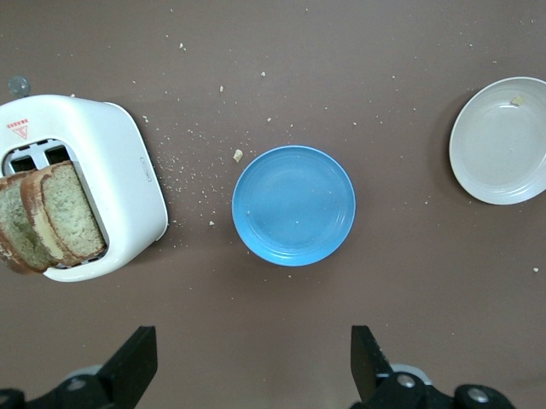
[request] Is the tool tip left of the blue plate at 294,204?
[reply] Yep
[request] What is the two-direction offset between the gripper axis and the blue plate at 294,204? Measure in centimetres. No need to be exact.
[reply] Right by 4 cm, up by 4 cm
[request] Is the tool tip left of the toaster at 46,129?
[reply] Nope
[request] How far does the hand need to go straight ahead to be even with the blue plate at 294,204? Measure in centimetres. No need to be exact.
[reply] 39 cm
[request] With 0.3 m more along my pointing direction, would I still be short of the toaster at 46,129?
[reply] Nope
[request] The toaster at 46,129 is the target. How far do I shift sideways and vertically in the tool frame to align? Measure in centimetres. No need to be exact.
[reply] Left by 25 cm, up by 13 cm
